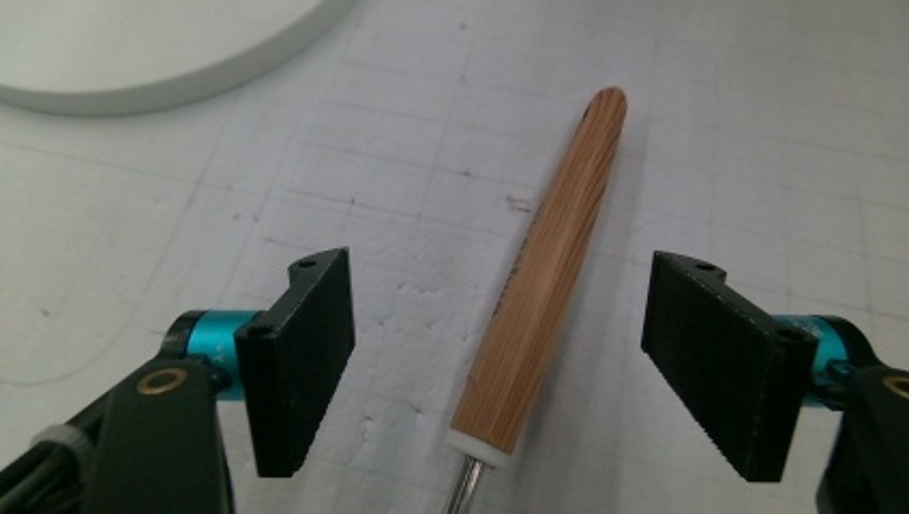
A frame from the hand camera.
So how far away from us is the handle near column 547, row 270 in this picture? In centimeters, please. 12.5 cm from the camera.
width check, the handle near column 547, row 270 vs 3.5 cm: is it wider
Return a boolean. False
